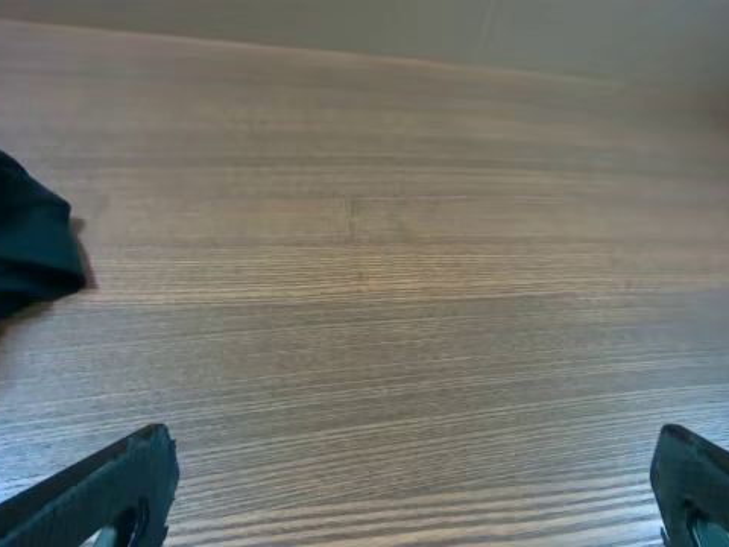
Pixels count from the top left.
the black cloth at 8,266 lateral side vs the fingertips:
Left
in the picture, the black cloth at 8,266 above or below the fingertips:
Above
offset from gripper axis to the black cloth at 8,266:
Left: 0.21 m / down: 0.03 m
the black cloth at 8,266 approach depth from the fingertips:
0.15 m
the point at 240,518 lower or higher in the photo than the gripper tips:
Lower
